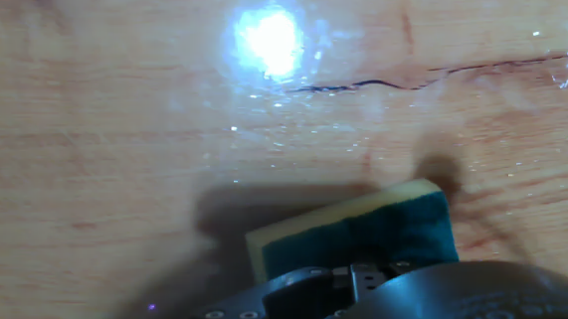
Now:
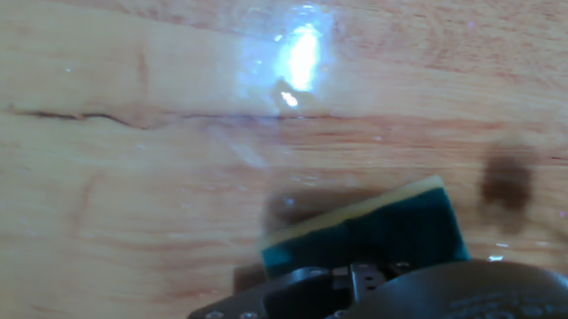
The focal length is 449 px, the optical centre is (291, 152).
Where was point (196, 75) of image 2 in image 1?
[459, 28]
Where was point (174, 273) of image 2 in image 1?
[459, 226]
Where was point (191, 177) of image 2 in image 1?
[464, 130]
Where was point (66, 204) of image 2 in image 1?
[347, 174]
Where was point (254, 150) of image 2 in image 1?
[521, 94]
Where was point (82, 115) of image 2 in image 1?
[354, 84]
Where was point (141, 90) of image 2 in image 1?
[408, 51]
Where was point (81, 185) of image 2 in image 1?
[359, 153]
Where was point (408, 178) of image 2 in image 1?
out of view
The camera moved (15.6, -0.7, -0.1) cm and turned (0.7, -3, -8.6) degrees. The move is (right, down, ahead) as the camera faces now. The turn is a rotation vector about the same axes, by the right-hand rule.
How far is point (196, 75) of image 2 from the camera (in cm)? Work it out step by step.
In image 1: (459, 28)
Lens distortion: small
Without the rotation = (459, 28) rotated by (-0.7, 3, 8.6) degrees = (502, 60)
Parallax in x = 502 − 196 = 306 px
Pixels from centre = 502 − 291 = 211 px
Depth = (focal length × move right − pixels from centre × move ahead) ÷ parallax = (449 × 15.6 − 211 × (-0.1)) ÷ 306 = (7004.4 − (-21.1)) ÷ 306 = 7025.5 ÷ 306 = 23.0 cm
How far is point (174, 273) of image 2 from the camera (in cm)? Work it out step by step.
In image 1: (459, 226)
Lens distortion: small
Without the rotation = (459, 226) rotated by (-0.7, 3, 8.6) degrees = (473, 260)
Parallax in x = 473 − 174 = 299 px
Pixels from centre = 473 − 291 = 182 px
Depth = (focal length × move right − pixels from centre × move ahead) ÷ parallax = (449 × 15.6 − 182 × (-0.1)) ÷ 299 = (7004.4 − (-18.2)) ÷ 299 = 7022.6 ÷ 299 = 23.5 cm
